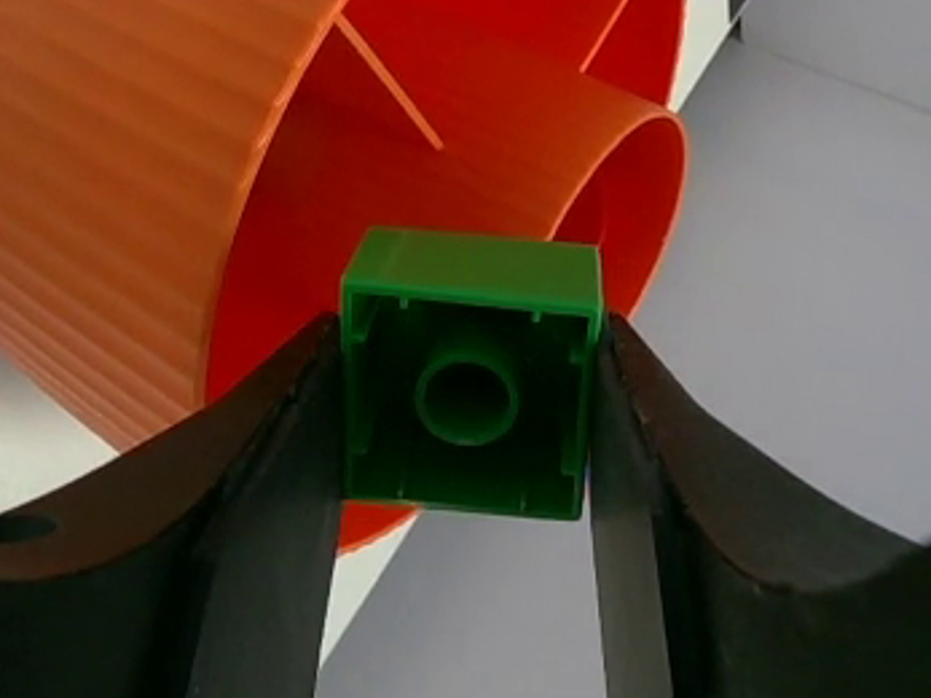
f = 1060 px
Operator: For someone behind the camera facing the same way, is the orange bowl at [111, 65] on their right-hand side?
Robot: No
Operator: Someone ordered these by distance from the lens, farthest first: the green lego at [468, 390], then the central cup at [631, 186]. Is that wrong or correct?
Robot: Wrong
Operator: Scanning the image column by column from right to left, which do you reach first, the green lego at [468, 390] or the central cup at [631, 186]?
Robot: The central cup
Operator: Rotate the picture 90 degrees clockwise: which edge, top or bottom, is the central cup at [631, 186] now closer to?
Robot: Bottom
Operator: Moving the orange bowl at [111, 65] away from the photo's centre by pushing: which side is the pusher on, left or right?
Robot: Right
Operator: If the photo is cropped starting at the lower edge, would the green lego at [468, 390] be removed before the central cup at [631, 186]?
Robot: Yes
